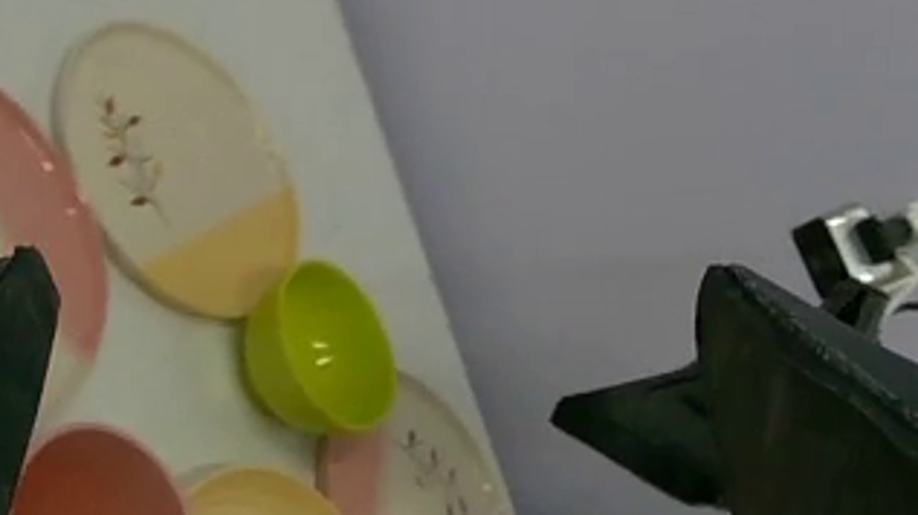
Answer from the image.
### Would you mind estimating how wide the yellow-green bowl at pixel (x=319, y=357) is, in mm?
108 millimeters

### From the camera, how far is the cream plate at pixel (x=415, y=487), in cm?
78.4 centimeters

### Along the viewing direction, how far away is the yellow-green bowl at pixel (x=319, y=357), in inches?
28.8 inches

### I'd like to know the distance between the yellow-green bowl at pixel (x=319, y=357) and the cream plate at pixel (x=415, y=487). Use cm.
12.8 centimeters

